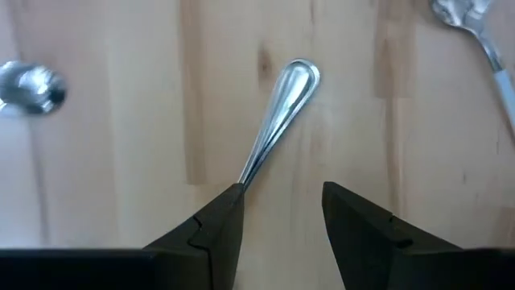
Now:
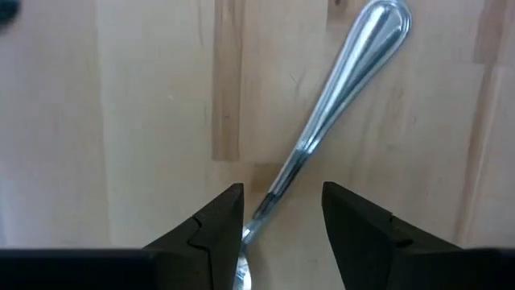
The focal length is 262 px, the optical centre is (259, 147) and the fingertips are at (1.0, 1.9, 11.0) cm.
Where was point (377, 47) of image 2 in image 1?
[298, 93]
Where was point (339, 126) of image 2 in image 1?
[275, 155]
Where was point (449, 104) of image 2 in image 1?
[363, 129]
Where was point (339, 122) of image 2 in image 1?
[275, 151]
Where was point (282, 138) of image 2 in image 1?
[236, 166]
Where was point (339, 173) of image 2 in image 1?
[283, 191]
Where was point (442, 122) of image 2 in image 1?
[360, 144]
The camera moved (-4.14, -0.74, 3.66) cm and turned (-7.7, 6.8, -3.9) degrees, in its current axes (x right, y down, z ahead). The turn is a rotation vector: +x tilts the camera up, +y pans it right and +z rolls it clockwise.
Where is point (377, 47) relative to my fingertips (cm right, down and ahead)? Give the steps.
Same point in image 1: (298, 93)
Lens distortion: small
With the camera's turn undone = (298, 93) rotated by (7.7, -6.8, 3.9) degrees = (272, 58)
Parallax in x = 272 − 377 = -105 px
Pixels from centre = 272 − 259 = 13 px
Depth = (focal length × move right − pixels from centre × move ahead) / parallax = (262 × (-4.14) − 13 × 3.66) / (-105) = (-1084.68 − 47.58) / (-105) = -1132.26 / (-105) = 10.8 cm
Right of the camera = (x − centre x) × depth / focal length = (377 − 259) × 10.8 / 262 = 4.9 cm
Down from the camera = (y − centre y) × depth / focal length = (47 − 147) × 10.8 / 262 = -4.1 cm
From the fingertips = (right, down, depth) − fingertips = (4.9, -4.1, 10.8) − (1.0, 1.9, 11.0) = (3.9, -6.0, -0.2) cm
Is that point where the fingertips would close? no
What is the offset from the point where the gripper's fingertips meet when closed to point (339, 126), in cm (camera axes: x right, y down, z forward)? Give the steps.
Same point in image 1: (275, 155)
Lens distortion: small
With the camera's turn undone = (275, 155) rotated by (7.7, -6.8, 3.9) degrees = (244, 120)
Parallax in x = 244 − 339 = -95 px
Pixels from centre = 244 − 259 = -15 px
Depth = (focal length × move right − pixels from centre × move ahead) / parallax = (262 × (-4.14) − (-15) × 3.66) / (-95) = (-1084.68 − (-54.9)) / (-95) = -1029.78 / (-95) = 10.8 cm
Right of the camera = (x − centre x) × depth / focal length = (339 − 259) × 10.8 / 262 = 3.3 cm
Down from the camera = (y − centre y) × depth / focal length = (126 − 147) × 10.8 / 262 = -0.9 cm
From the fingertips = (right, down, depth) − fingertips = (3.3, -0.9, 10.8) − (1.0, 1.9, 11.0) = (2.3, -2.8, -0.2) cm
Is that point where the fingertips would close? no
